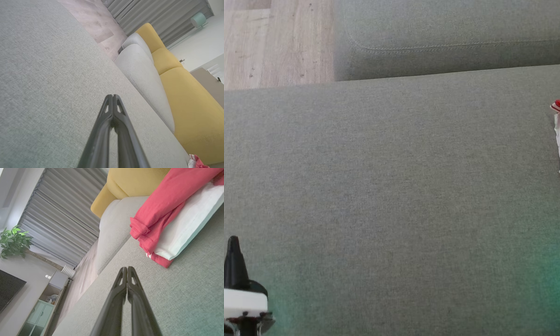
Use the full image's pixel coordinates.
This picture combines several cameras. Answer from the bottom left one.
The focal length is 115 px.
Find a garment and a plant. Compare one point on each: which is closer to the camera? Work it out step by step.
Garment: at (173, 215), depth: about 18.0 cm
Plant: at (13, 242), depth: about 255.0 cm
Compare the depths: 18.0 < 255.0
Closer: garment
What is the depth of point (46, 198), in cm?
301.5
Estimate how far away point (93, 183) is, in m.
3.024
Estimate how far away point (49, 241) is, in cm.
352.3
